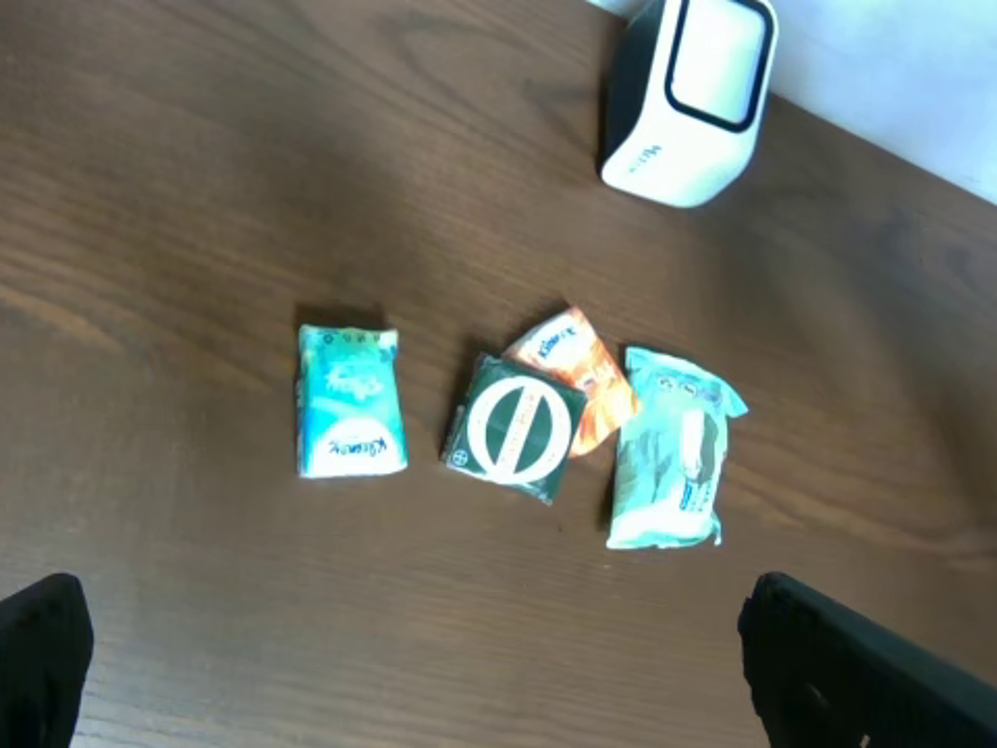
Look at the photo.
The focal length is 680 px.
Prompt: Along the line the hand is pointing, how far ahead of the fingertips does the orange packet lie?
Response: About 29 centimetres

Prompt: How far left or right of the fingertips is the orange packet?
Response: 9 centimetres right

